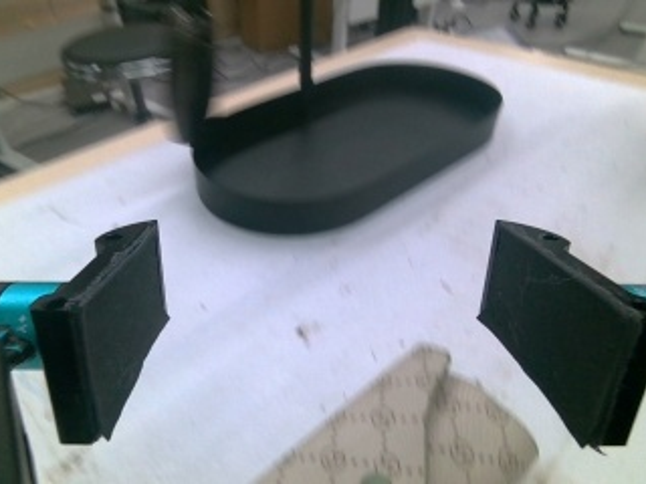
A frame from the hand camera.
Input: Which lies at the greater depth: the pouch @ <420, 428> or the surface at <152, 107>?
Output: the surface at <152, 107>
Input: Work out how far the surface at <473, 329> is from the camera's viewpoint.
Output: approx. 238 millimeters
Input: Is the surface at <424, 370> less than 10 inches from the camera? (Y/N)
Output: Y
